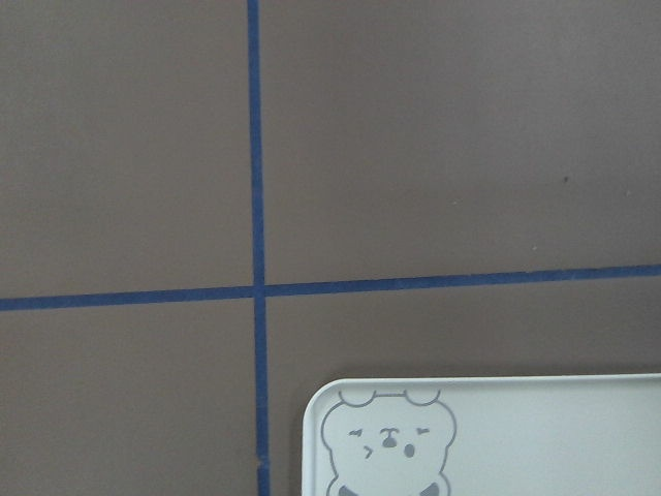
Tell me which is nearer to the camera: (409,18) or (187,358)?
(187,358)

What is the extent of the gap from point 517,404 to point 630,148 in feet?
0.849

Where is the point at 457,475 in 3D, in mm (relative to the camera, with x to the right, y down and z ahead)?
(105, 188, 402)

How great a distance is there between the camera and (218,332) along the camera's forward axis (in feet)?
1.316

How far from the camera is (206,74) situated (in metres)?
0.422

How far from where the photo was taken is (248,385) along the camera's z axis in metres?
0.398

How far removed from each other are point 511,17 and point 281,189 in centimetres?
27.2

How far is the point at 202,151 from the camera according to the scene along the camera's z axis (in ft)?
1.363

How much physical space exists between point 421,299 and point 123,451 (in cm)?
27.5

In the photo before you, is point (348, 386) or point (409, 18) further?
point (409, 18)

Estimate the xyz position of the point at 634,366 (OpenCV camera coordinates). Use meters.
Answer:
(0.270, 0.103, 0.425)

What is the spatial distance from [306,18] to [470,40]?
153 mm

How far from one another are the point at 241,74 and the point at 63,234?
0.203m

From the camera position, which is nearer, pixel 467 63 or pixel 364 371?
pixel 364 371

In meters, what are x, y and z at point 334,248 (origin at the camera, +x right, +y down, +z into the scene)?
(0.003, -0.002, 0.416)

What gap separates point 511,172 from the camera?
1.428 ft

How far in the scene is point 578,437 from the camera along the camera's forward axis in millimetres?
413

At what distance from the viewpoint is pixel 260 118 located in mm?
422

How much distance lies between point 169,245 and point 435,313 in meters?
0.234

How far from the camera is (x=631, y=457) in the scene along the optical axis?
0.415m

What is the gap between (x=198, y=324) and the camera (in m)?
0.400
